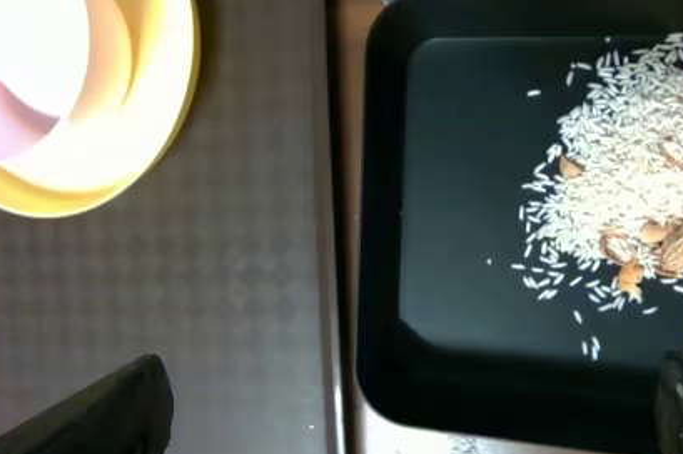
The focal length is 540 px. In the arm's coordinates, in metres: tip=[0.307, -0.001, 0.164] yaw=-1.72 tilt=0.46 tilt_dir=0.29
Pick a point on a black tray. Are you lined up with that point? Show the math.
Black tray: pixel (471, 366)
Where the gripper would land: (478, 271)
Gap right in the image ≈ -0.003 m
Gap up in the image ≈ -0.047 m
Image right, in the arm's axes = (cos(yaw), sin(yaw)) = (cos(-1.72), sin(-1.72)) = (-0.149, -0.989)
Image up, in the arm's axes = (-sin(yaw), cos(yaw)) = (0.989, -0.149)
Move = gap right · image right + gap up · image up = -0.003 · (-0.149, -0.989) + (-0.047) · (0.989, -0.149) = (-0.046, 0.010) m
New position = tip + move = (0.307, -0.001) + (-0.046, 0.010) = (0.261, 0.009) m
Length of the move = √((-0.046)² + 0.010²) = 0.047 m
Lined up (within 0.02 m)? 0.047 ≥ 0.02, so no
